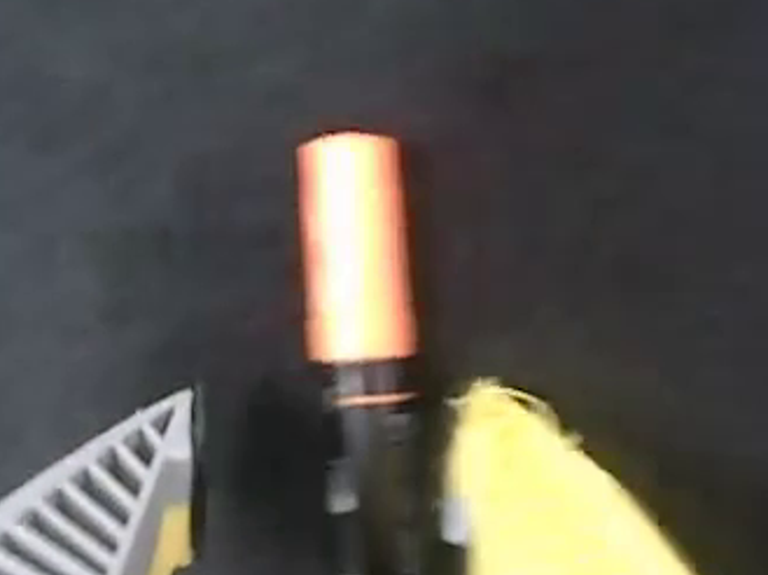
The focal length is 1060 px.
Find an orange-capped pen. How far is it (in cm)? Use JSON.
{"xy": [355, 253], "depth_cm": 12.5}
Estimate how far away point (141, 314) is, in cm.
13.5
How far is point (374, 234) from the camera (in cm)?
12.5
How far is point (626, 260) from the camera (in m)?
0.129
